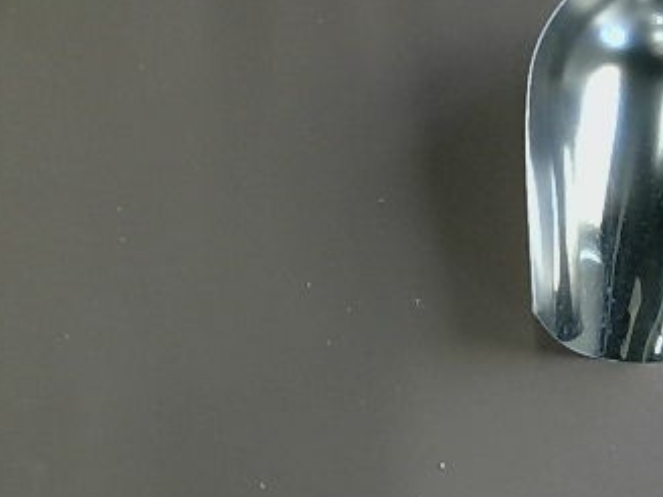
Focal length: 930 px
**Question:** depth from camera for the spot at pixel column 653, row 174
(a) 1.10 metres
(b) 0.60 metres
(c) 0.33 metres
**Answer:** (c)

**Question:** How far away does the spot at pixel column 504, row 25 sit from the point where this was shot?
(a) 0.72 metres
(b) 1.01 metres
(c) 0.36 metres
(d) 0.51 metres
**Answer:** (c)

**Question:** What's the z-distance of the spot at pixel column 558, row 346 from the camera?
(a) 0.04 metres
(b) 0.17 metres
(c) 0.35 metres
(d) 0.09 metres
**Answer:** (c)

**Question:** Answer this for the image: the spot at pixel column 7, row 116 closer to the camera than the spot at pixel column 641, row 237?
(a) Yes
(b) No
**Answer:** (b)

**Question:** How far away from the viewer does the spot at pixel column 176, row 257 sit?
(a) 0.38 metres
(b) 0.24 metres
**Answer:** (a)

**Question:** 0.8 metres: is the spot at pixel column 156, row 295 farther than that from the camera?
(a) Yes
(b) No
**Answer:** (b)

**Question:** Determine the distance from the spot at pixel column 504, row 25 to the spot at pixel column 641, row 237.
(a) 0.10 metres
(b) 0.07 metres
**Answer:** (a)

**Question:** Compute the norm of the vector from the spot at pixel column 176, row 257 to the spot at pixel column 558, row 346.
(a) 0.15 metres
(b) 0.34 metres
(c) 0.23 metres
(d) 0.10 metres
**Answer:** (a)

